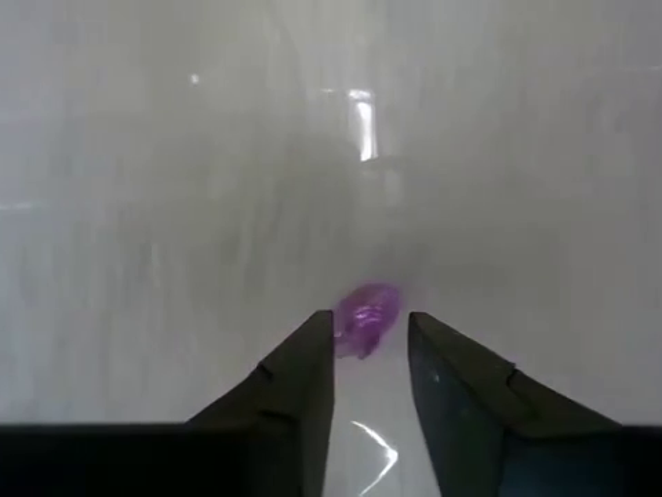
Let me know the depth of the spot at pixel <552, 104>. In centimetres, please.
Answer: 11.8 cm
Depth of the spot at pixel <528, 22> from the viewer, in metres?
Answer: 0.114 m
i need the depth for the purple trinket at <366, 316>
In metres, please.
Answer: 0.121 m
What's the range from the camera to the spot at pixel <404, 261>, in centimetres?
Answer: 12.0 cm
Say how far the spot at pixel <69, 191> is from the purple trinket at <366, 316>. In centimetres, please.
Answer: 8.3 cm
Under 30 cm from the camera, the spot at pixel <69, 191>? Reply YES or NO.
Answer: YES
